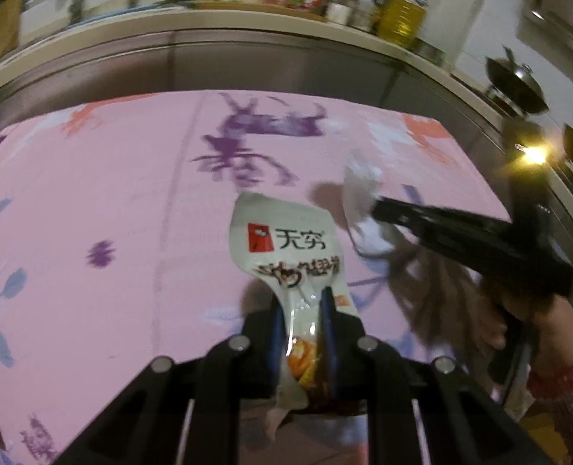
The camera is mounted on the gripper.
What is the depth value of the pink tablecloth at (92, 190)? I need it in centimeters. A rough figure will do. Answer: 20 cm.
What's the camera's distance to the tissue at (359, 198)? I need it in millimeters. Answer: 210 mm.
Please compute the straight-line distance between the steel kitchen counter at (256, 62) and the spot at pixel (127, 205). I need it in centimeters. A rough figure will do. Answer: 50 cm.
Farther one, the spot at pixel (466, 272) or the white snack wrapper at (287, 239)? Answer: The spot at pixel (466, 272).
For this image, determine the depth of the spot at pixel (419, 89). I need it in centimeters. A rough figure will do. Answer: 68 cm.
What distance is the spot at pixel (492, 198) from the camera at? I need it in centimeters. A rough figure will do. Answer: 36 cm.
